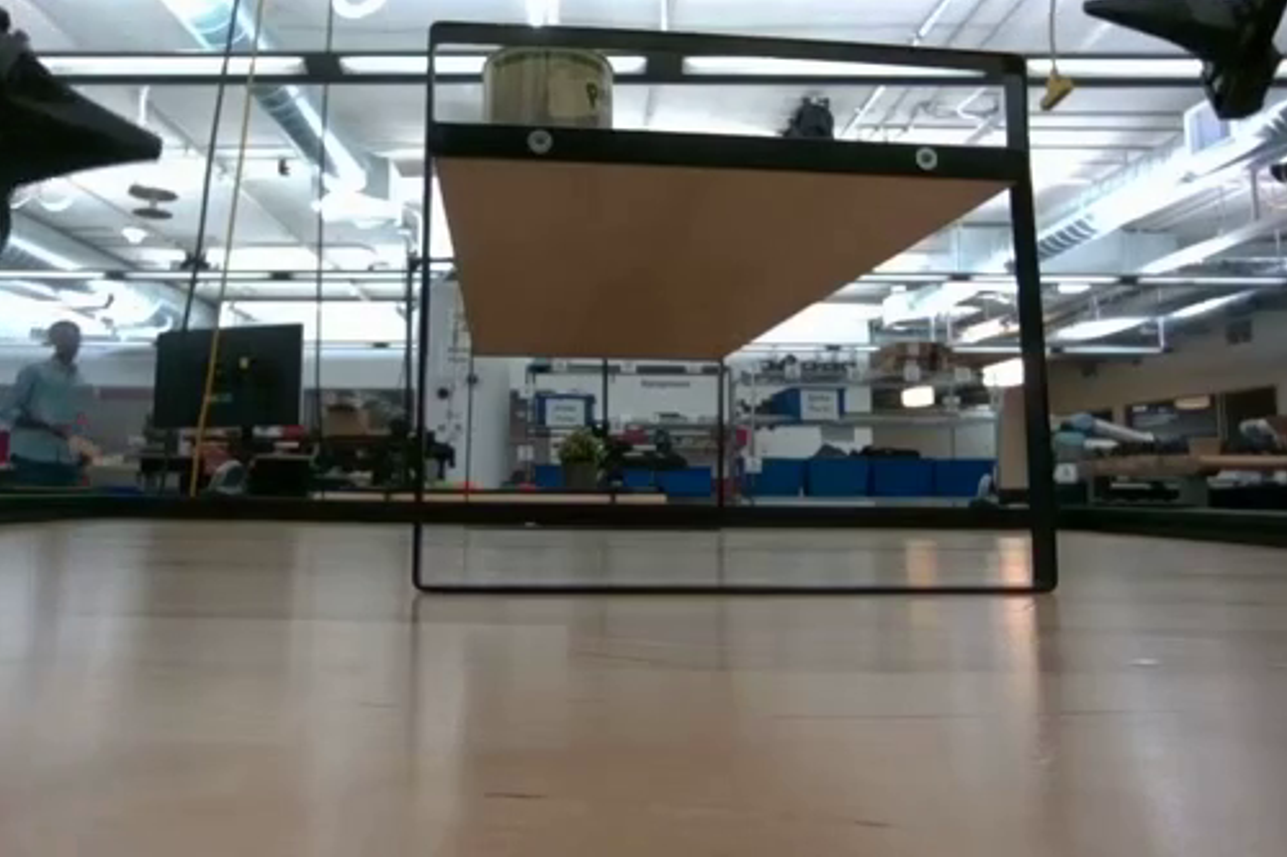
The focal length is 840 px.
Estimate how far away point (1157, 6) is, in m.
0.466
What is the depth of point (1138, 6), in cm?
46.7
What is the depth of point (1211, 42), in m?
0.451
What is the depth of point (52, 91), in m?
0.427
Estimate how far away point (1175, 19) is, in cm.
45.5
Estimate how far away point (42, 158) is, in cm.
42.1
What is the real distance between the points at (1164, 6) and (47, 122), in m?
0.593
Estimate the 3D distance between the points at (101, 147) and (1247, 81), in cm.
61.3
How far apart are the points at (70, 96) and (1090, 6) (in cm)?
55.5
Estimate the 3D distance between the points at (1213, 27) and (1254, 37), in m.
0.038
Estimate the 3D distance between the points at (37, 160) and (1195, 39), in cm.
61.1
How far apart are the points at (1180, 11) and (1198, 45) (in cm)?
2.2
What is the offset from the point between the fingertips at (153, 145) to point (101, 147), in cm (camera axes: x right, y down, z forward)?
-1.9, 0.6, -1.6
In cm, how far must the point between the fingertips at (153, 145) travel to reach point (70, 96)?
4.3
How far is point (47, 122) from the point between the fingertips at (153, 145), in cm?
5.2
